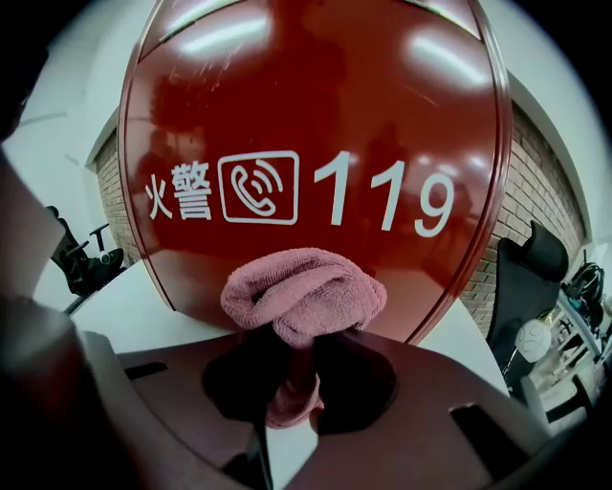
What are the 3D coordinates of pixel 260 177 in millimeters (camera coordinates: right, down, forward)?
(-23, -39, 71)

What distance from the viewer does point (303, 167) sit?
66 millimetres

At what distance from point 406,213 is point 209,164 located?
0.385 feet

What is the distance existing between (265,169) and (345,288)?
0.267ft

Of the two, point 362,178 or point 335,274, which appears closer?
point 362,178

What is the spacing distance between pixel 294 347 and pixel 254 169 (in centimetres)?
10.6

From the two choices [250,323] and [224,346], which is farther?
[250,323]

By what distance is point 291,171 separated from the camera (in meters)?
0.068

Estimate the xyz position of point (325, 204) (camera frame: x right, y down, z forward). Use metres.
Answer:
(0.012, -0.024, 0.074)

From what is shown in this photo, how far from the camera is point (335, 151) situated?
61mm

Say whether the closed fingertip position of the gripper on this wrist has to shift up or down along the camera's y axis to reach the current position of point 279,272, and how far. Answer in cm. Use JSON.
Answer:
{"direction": "up", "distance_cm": 3.9}

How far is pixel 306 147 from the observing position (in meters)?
0.062

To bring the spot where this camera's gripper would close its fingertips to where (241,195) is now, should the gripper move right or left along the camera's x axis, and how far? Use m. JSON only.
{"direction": "left", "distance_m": 0.029}

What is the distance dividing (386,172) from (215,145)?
0.094m

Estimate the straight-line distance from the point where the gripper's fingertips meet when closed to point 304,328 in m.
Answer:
0.031

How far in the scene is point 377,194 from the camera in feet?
0.224

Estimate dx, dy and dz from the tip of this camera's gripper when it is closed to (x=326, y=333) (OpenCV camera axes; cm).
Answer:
(2.1, -0.3, -2.8)

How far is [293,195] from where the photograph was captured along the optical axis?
7.4 cm

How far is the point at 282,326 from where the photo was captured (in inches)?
3.13

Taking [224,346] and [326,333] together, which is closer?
[224,346]

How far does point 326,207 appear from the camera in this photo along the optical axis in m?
0.075

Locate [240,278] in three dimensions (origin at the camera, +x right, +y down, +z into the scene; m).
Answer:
(-0.039, 0.017, 0.084)

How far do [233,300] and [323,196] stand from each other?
3.18 inches

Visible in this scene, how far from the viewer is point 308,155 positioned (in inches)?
2.49

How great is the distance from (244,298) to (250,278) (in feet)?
0.044
